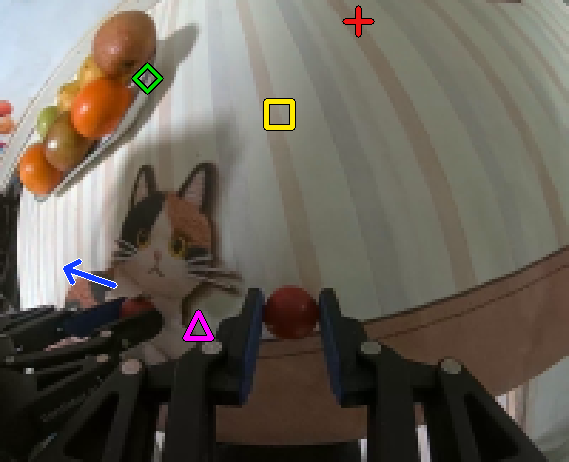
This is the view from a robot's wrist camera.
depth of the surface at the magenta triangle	169 mm
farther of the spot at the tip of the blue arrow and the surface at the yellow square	the spot at the tip of the blue arrow
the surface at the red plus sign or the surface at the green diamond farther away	the surface at the green diamond
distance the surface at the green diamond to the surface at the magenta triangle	212 mm
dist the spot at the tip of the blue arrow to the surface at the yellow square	292 mm
